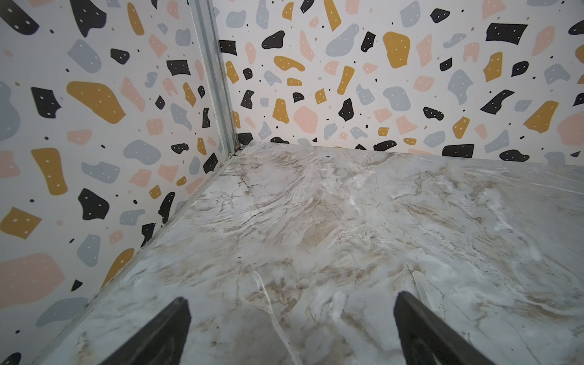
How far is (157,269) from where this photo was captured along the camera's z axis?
0.828ft

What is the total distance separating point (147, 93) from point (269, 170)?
23.5 cm

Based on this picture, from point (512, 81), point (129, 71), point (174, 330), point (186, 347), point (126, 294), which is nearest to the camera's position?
point (174, 330)

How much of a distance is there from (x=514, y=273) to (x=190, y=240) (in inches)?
15.40

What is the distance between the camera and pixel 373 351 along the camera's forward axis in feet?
0.584

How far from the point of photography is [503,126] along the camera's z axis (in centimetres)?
40.0

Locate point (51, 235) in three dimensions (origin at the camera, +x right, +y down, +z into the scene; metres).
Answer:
(-0.269, 0.048, 0.232)

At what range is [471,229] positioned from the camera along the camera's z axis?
27.7 cm

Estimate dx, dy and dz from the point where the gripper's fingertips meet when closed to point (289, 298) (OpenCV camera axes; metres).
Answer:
(0.000, 0.058, 0.122)

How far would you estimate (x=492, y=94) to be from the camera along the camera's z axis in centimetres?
37.8

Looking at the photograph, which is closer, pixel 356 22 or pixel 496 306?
pixel 496 306

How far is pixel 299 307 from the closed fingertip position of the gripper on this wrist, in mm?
131

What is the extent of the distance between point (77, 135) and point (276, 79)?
34.6cm

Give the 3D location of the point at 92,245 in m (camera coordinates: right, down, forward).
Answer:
(-0.261, 0.069, 0.273)

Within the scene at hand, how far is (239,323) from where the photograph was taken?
20.1 centimetres

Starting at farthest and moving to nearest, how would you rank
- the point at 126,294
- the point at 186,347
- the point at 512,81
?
the point at 512,81 > the point at 126,294 > the point at 186,347

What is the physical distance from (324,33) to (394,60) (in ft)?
0.458

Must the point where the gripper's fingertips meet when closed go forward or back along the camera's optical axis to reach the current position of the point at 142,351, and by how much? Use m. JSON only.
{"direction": "back", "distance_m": 0.030}

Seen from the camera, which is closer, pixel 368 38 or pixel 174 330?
pixel 174 330

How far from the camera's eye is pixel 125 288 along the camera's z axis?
235 mm

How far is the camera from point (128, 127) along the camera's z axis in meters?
0.305

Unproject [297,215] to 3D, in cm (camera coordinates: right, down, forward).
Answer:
(1.3, 3.7, 31.4)

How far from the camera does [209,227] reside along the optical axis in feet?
0.993

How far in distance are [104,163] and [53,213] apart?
0.075 m

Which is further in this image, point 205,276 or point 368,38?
point 368,38

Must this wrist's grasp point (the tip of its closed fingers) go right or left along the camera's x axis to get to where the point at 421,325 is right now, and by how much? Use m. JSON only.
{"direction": "right", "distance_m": 0.049}

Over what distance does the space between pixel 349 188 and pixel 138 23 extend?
1.329 ft
